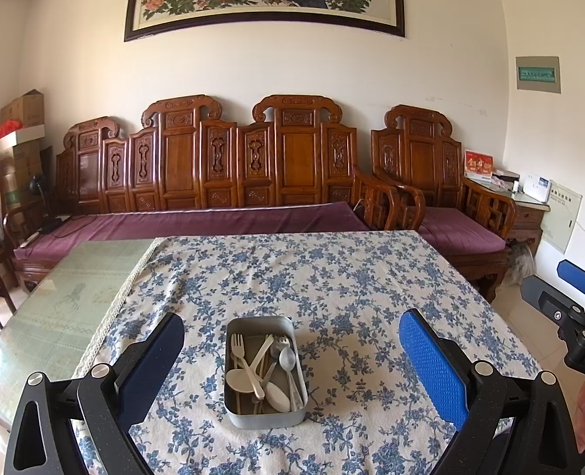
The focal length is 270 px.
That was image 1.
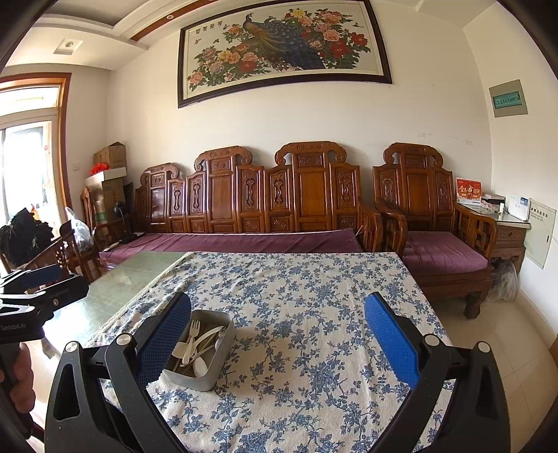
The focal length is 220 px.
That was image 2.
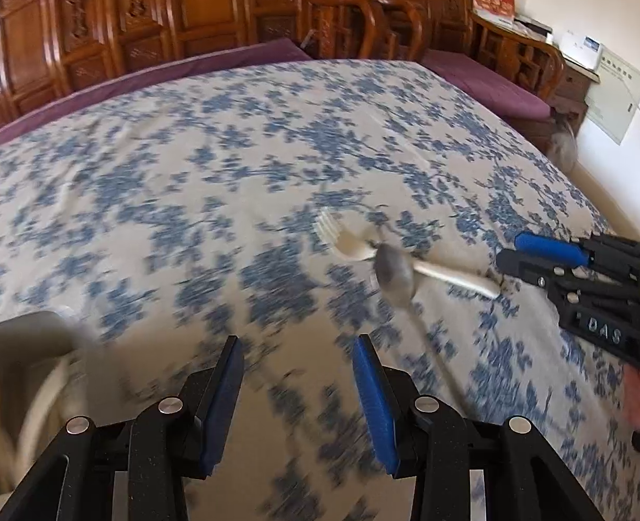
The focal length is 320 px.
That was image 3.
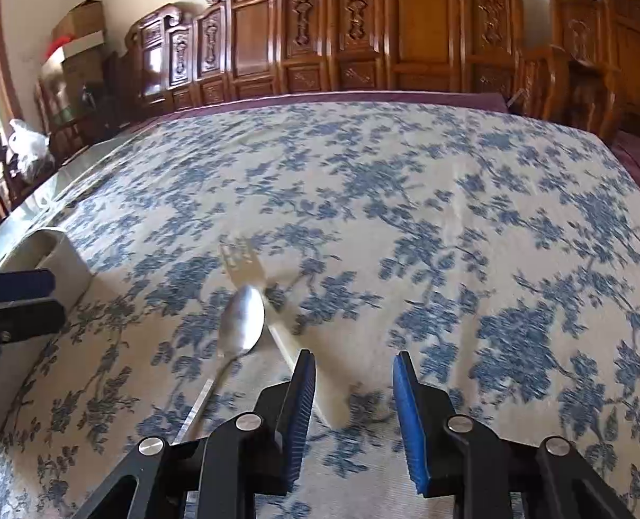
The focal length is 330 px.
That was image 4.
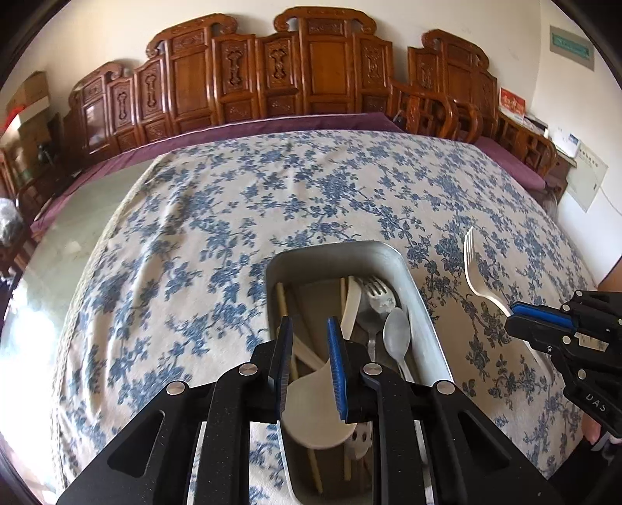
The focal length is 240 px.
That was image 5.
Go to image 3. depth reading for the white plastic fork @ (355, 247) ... 0.24 meters
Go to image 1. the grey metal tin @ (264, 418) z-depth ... 0.31 meters
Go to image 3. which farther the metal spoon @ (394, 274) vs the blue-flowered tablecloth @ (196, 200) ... the blue-flowered tablecloth
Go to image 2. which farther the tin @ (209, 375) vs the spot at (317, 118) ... the spot at (317, 118)
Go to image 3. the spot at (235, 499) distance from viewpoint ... 0.13 meters
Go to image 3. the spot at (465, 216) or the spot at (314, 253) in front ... the spot at (314, 253)
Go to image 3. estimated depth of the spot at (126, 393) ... 0.16 meters
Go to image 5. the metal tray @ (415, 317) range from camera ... 0.19 meters
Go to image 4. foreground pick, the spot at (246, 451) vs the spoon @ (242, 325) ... the spot at (246, 451)
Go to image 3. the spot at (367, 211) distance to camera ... 0.27 meters
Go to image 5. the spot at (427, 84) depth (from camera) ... 0.94 meters
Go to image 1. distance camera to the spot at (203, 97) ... 1.36 meters
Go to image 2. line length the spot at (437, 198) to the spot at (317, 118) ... 1.09 meters
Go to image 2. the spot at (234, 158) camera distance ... 1.59 meters
